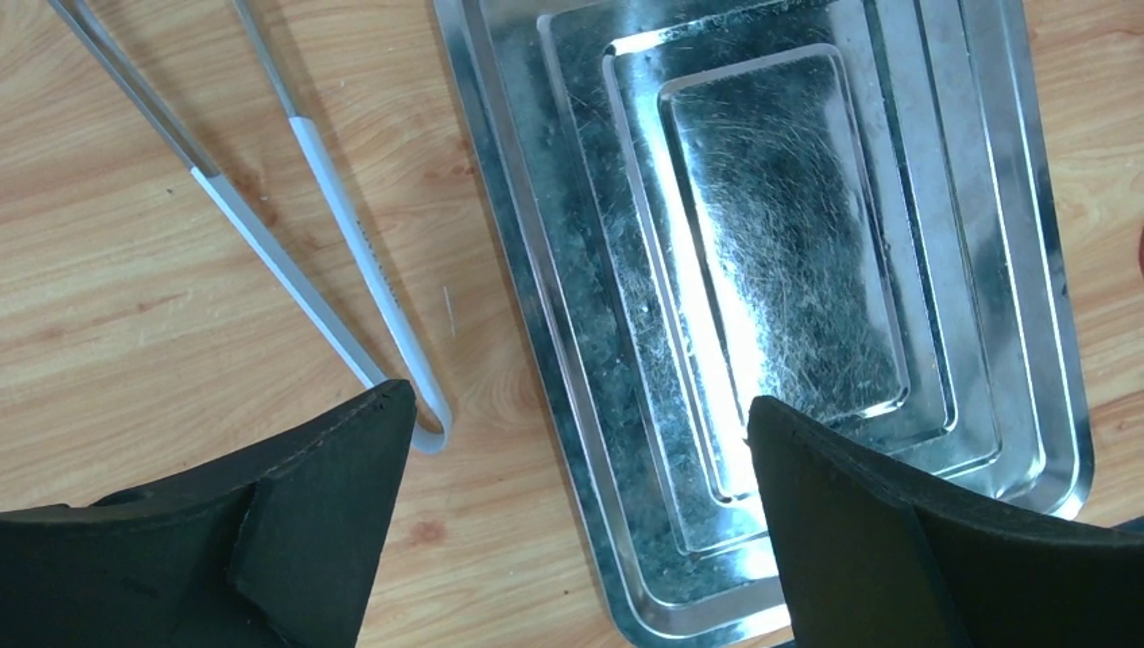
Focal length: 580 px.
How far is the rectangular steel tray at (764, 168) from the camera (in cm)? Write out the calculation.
True span ≈ 25.9 cm
Opposite edges: (531, 336), (1049, 190)
Span in the image = sqrt((1049 - 531)^2 + (336 - 190)^2) = 538 px
Distance from the camera = focal length * true span / span in the image = 580 * 25.9 / 538 = 27.9 cm
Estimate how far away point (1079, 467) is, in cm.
29.6
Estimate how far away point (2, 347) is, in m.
0.242
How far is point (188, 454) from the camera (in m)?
0.255
